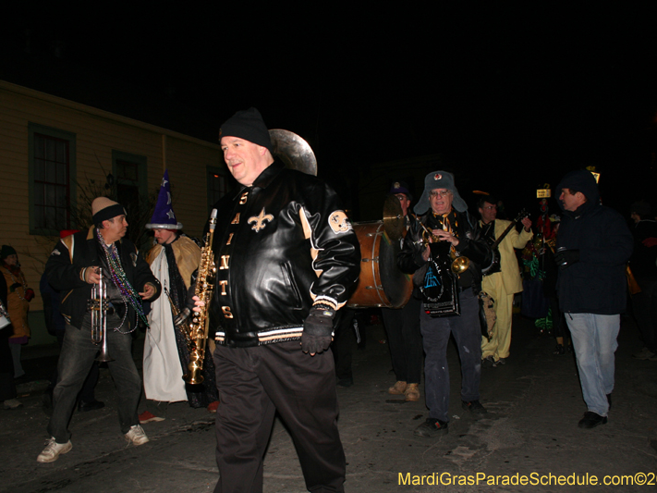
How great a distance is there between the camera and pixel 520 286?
25.8 ft

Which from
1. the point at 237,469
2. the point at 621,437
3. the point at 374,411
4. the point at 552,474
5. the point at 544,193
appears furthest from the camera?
the point at 544,193

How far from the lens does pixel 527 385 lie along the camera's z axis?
6322mm

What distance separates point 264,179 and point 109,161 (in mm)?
12865

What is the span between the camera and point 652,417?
496 cm

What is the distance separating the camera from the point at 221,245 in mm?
3034

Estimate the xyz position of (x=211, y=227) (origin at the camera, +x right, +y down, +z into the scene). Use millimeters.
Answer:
(-750, -124, 3255)

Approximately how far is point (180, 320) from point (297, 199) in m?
1.27

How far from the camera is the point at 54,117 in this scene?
13.0m

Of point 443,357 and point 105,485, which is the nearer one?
point 105,485

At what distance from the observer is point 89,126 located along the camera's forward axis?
1383cm

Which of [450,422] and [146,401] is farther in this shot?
[146,401]

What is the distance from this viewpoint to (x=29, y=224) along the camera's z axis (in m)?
12.1

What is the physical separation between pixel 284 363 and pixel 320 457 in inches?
21.1

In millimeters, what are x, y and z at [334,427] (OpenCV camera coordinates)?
(36, 1006, 2838)

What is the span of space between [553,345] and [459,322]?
197 inches

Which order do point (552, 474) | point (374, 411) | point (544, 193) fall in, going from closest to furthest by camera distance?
point (552, 474) < point (374, 411) < point (544, 193)

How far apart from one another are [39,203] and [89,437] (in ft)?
31.1

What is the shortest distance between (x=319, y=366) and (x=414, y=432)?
7.52 ft

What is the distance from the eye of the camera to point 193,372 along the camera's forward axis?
3.04m

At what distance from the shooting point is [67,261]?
4640mm

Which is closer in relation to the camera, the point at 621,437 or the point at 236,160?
the point at 236,160

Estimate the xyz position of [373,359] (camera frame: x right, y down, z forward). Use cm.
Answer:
(76, 188, 853)
